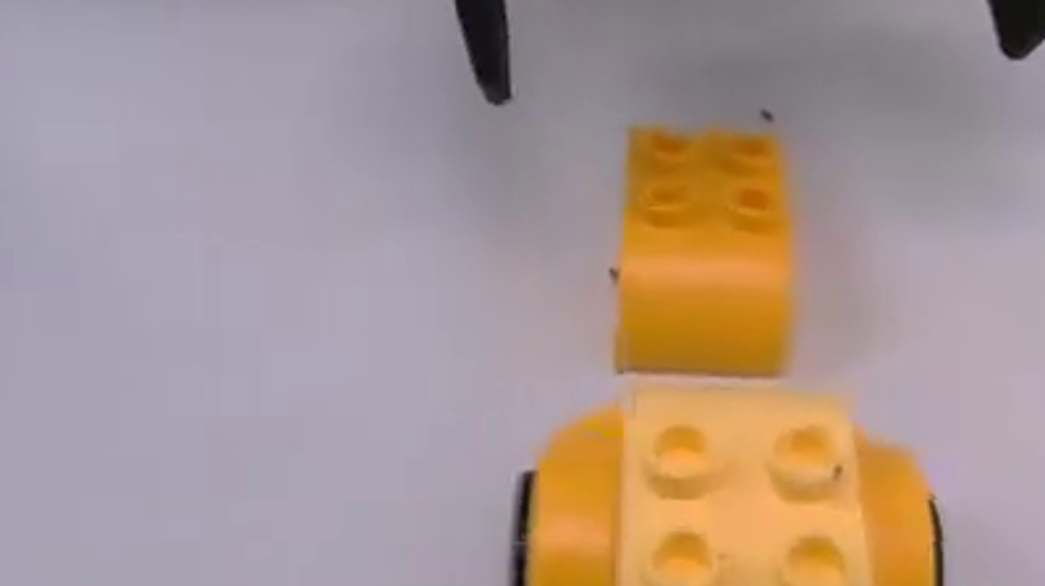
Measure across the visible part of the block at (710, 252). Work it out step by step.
Real span ~ 3.1 cm
Opposite edges: (622, 252), (792, 252)
Span in the image = 792 - 622 = 170 px
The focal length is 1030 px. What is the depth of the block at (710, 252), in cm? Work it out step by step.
Depth = focal length * real span / span in the image = 1030 * 3.1 / 170 = 18.8 cm
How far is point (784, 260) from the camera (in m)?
0.187
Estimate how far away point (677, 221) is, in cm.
18.9
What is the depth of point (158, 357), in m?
0.190
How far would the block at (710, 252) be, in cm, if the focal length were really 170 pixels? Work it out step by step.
Depth = focal length * real span / span in the image = 170 * 3.1 / 170 = 3.1 cm
